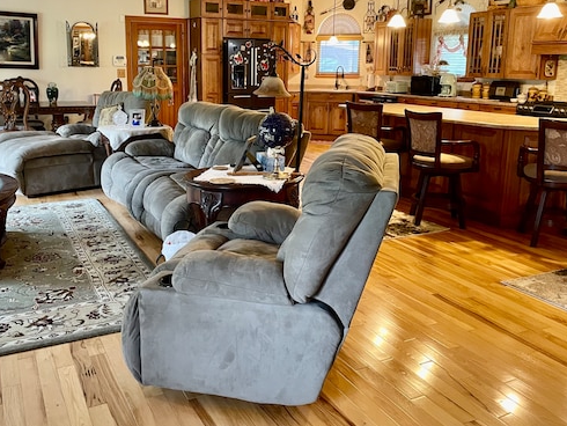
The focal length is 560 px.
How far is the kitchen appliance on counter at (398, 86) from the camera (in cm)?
884.4
